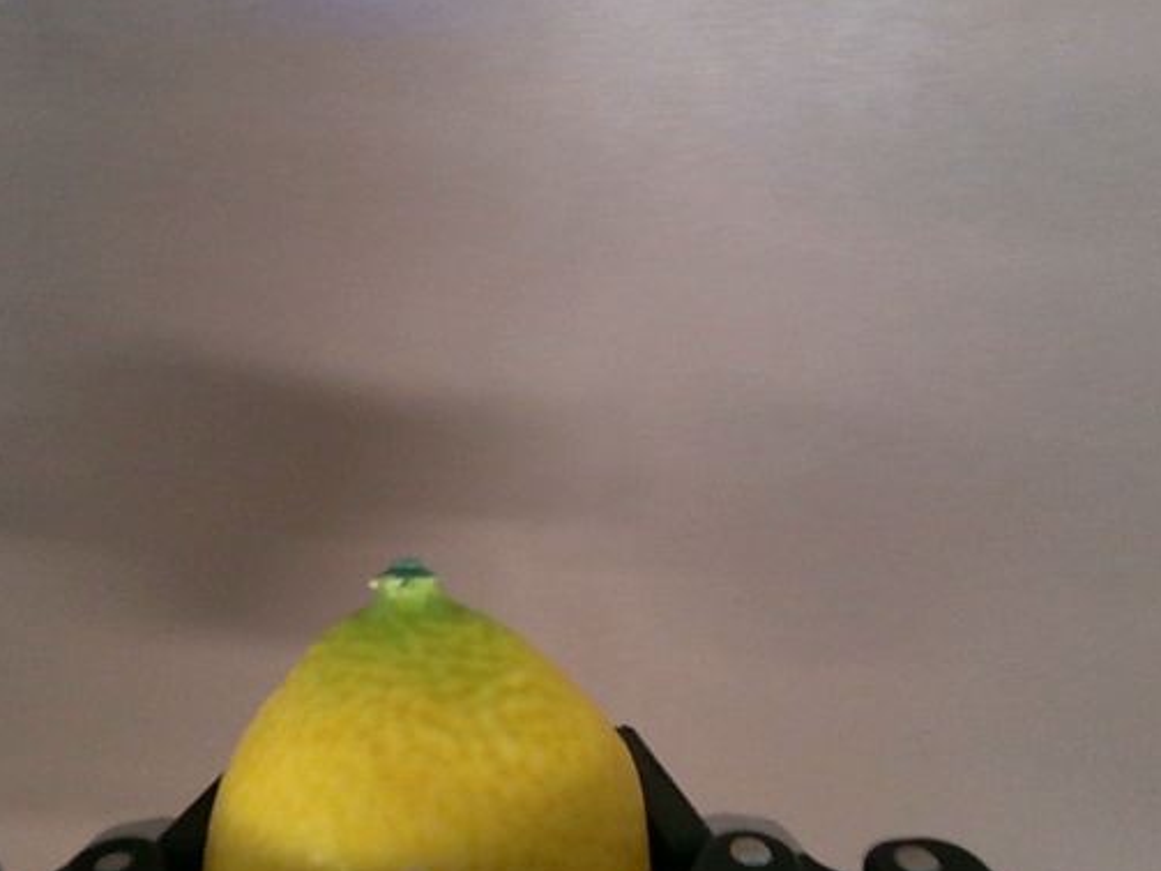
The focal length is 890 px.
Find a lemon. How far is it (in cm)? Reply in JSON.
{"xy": [431, 809], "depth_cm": 9.6}
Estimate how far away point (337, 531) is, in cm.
25.1
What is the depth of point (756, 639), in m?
0.275
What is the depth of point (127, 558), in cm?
25.1
